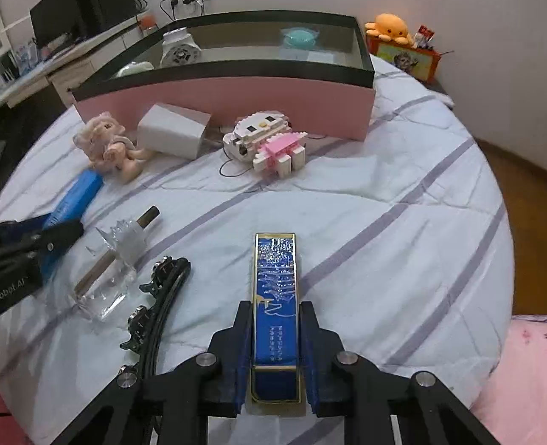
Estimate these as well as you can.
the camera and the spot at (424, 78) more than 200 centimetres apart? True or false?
false
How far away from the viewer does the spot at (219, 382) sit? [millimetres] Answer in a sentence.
The spot at (219, 382) has a depth from the camera of 65 millimetres.
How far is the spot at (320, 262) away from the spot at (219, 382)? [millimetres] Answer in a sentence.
The spot at (219, 382) lies at a distance from the spot at (320, 262) of about 79 millimetres.
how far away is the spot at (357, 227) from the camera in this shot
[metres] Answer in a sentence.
Measured from the camera, the spot at (357, 227) is 0.138 metres away.
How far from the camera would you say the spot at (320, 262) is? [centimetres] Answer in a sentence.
In camera coordinates, the spot at (320, 262) has a depth of 12.7 centimetres.
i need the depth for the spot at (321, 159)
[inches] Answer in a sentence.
In this image, the depth of the spot at (321, 159) is roughly 6.7 inches.
